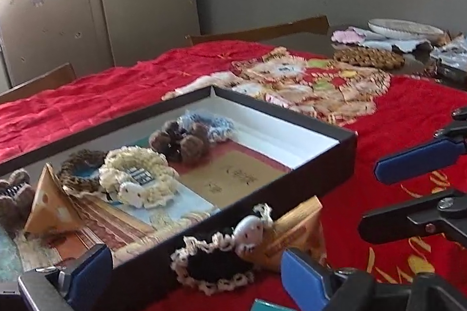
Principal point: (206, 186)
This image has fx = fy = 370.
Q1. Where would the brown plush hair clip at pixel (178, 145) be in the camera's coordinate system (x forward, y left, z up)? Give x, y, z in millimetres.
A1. (352, 22, 18)

